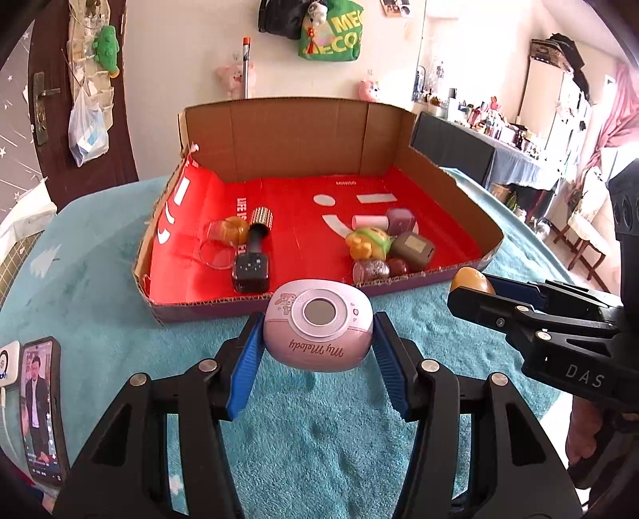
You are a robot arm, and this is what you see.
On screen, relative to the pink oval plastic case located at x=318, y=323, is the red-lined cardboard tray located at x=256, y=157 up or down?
up

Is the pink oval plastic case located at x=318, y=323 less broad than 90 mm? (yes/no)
Yes

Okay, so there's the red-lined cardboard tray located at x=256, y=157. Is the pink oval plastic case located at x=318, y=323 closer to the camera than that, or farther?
closer

